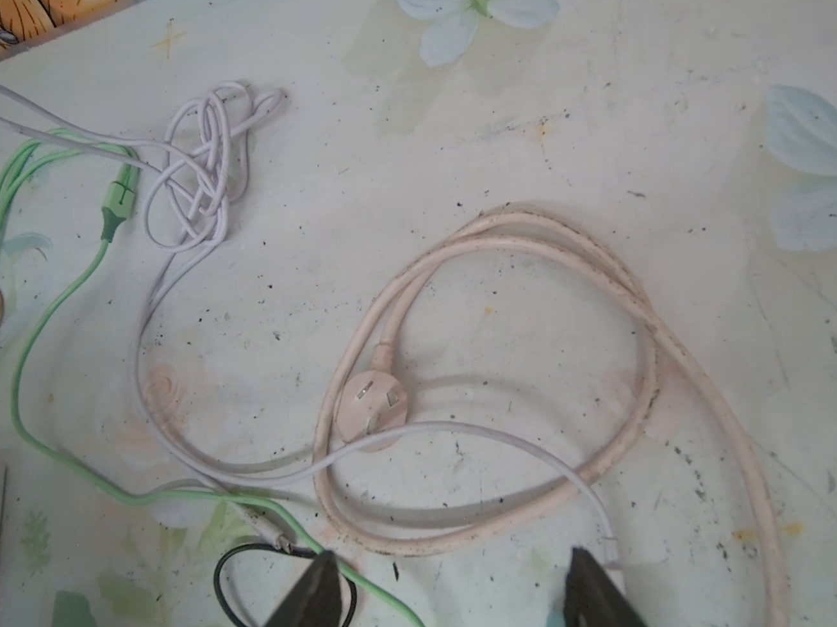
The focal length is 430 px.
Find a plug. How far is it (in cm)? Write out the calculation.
Pixel: (372, 405)
Edge pixels: (335, 413), (405, 390)
Span in pixels = √((405 − 335)² + (413 − 390)²) = 74 px
Real span ≈ 3.5 cm
Depth = focal length × real span ÷ span in pixels = 430 × 3.5 ÷ 74 = 20.3 cm
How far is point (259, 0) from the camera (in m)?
0.33
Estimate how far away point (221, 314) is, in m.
0.27
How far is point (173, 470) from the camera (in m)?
0.25
